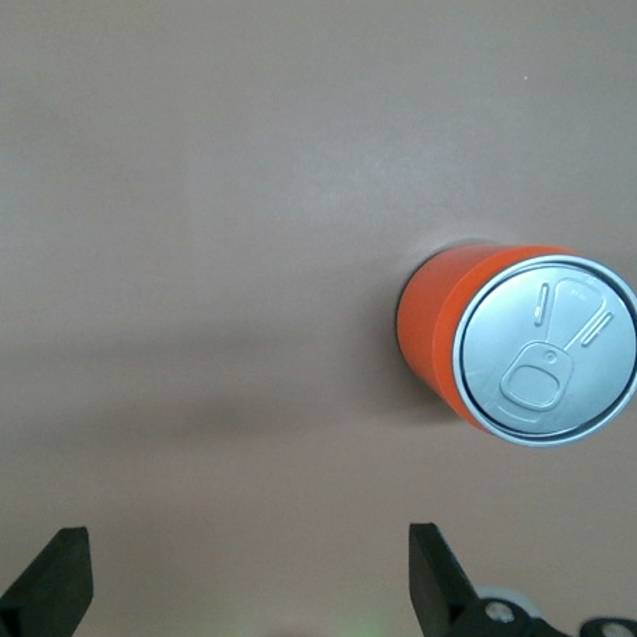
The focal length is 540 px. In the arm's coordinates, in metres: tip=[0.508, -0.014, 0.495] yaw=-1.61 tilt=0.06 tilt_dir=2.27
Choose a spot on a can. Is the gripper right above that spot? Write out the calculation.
Can: pixel (529, 336)
Where the gripper would land: (290, 321)
Offset right in the picture ≈ 0.208 m
Offset up in the picture ≈ 0.010 m (measured parallel to the ground, though from here the point appears below the landing spot)
Picture right, in the arm's axes = (cos(yaw), sin(yaw)) = (cos(-1.61), sin(-1.61)) = (-0.039, -0.999)
Picture up, in the arm's axes = (-sin(yaw), cos(yaw)) = (0.999, -0.039)
Move = offset right × picture right + offset up × picture up = 0.208 × (-0.039, -0.999) + 0.010 × (0.999, -0.039) = (0.002, -0.208) m
Target = tip + move = (0.508, -0.014) + (0.002, -0.208) = (0.510, -0.222) m
Distance to move = √(0.002² + (-0.208)²) = 0.208 m
Lined up (within 0.02 m)? 0.208 ≥ 0.02, so no
